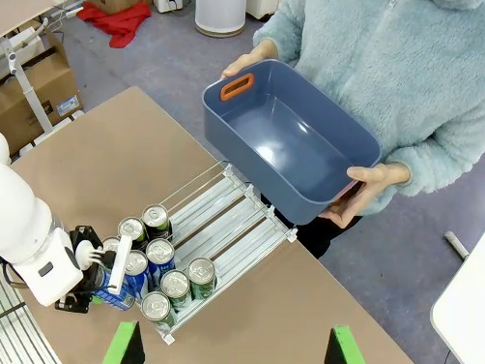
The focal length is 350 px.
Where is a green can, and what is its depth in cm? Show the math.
Pixel: (201, 270)
Opposite edges: (189, 281), (215, 274)
Size in pixels = √((215 − 189)² + (281 − 274)²) = 27 px
Physical size ≈ 4.8 cm
Depth = focal length × physical size / size in pixels = 350 × 4.8 / 27 = 62.2 cm
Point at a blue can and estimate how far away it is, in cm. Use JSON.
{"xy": [159, 251], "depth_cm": 63.1}
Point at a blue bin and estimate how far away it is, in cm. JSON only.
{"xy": [291, 139], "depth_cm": 67.6}
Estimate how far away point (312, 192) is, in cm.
62.6
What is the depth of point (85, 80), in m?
2.156
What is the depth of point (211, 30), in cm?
229.9
